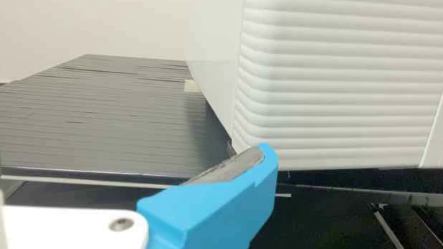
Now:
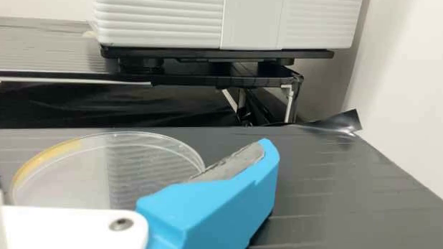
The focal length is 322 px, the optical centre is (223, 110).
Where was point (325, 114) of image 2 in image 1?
out of view
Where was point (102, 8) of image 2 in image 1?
[260, 121]
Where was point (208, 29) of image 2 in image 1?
[407, 143]
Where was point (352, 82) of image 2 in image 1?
out of view
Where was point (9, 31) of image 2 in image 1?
[107, 82]
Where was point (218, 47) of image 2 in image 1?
[416, 165]
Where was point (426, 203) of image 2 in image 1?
out of view
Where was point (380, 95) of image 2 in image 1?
out of view
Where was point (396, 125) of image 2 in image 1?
out of view
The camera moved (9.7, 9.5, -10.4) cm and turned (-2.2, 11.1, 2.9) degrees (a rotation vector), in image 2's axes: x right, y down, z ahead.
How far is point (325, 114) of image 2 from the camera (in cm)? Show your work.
Match in image 1: out of view, so can't triangulate
Depth by eye ≈ 52.2 cm
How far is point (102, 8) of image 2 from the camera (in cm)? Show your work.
Match in image 1: (260, 121)
Lens distortion: small
Without the rotation = (260, 121) rotated by (2.2, -11.1, -2.9) degrees = (198, 108)
Disparity in y = 108 − 8 = 100 px
Pixels from centre = 108 − 110 = -2 px
Depth = (focal length × move down − pixels from centre × move ahead) ÷ disparity = (322 × 9.5 − (-2) × (-10.4)) ÷ 100 = (3059 − 20.8) ÷ 100 = 3038.2 ÷ 100 = 30.4 cm
